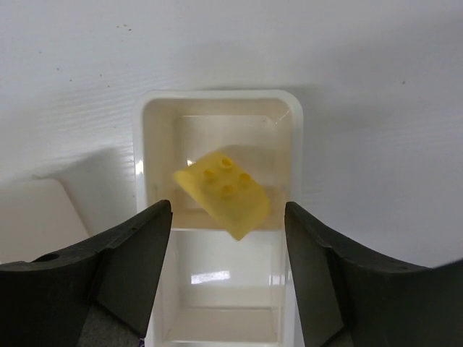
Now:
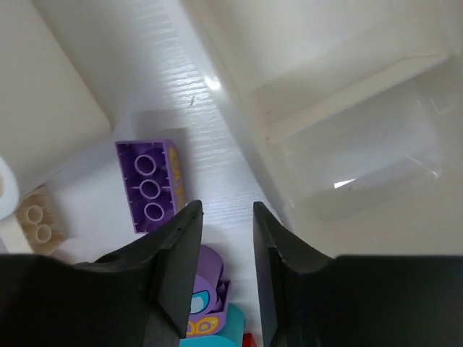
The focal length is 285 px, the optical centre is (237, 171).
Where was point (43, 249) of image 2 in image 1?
out of view
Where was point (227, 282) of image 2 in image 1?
out of view
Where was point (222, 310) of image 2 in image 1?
out of view
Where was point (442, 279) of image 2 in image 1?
on the gripper
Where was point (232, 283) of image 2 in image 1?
out of view
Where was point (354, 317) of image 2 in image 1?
on the gripper
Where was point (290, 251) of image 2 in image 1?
on the gripper
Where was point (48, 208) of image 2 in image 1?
out of view
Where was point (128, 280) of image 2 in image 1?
on the gripper
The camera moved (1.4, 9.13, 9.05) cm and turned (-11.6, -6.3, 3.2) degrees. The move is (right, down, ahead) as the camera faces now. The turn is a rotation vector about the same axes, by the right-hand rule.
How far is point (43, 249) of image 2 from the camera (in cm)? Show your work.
In image 1: out of view, so can't triangulate
Depth ≈ 20.3 cm
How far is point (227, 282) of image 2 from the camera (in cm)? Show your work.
In image 1: out of view, so can't triangulate
Depth ≈ 22.2 cm
